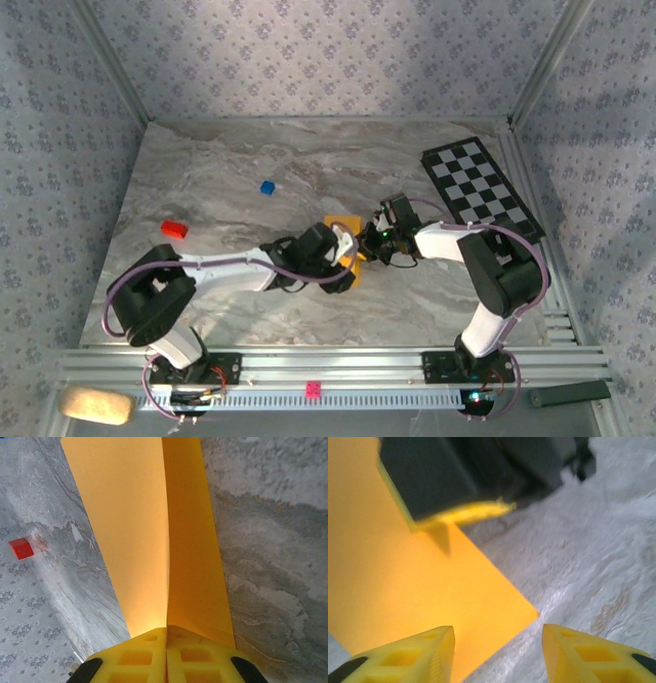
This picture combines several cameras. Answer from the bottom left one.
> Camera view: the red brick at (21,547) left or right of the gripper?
left
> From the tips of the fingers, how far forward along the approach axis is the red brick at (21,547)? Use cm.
approximately 31.7 centimetres
